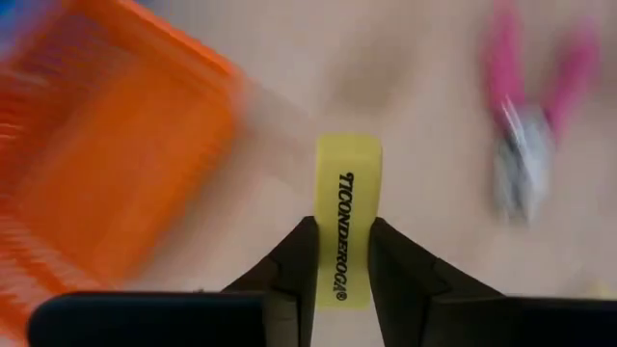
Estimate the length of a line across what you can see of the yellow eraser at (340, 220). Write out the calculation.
Actual size ≈ 1.7 cm
Edges: (315, 219), (373, 222)
Size in pixels = sqrt((373 - 315)^2 + (222 - 219)^2) = 58 px
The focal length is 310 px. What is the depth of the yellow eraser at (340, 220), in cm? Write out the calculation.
Distance = focal length * actual size / size in pixels = 310 * 1.7 / 58 = 9.1 cm
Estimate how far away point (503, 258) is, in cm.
18.2
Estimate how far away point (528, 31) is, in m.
0.206
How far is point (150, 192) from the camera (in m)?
0.193
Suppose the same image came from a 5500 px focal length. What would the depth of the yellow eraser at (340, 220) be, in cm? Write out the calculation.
Distance = focal length * actual size / size in pixels = 5500 * 1.7 / 58 = 161.2 cm
